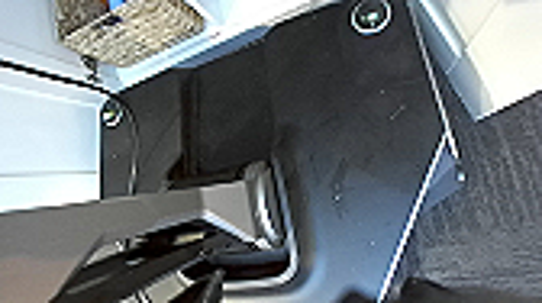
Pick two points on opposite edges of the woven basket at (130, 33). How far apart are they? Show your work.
Real size ≈ 34.8 cm
Edge pixels: (59, 33), (195, 33)
Size in pixels = 195 - 59 = 136 px
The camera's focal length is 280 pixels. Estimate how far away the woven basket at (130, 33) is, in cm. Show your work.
Depth = focal length · real size / size in pixels = 280 · 34.8 / 136 = 71.6 cm
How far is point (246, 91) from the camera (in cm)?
53.5
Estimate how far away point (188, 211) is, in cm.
26.9
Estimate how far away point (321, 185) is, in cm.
41.4
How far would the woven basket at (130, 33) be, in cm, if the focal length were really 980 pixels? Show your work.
Depth = focal length · real size / size in pixels = 980 · 34.8 / 136 = 250.8 cm
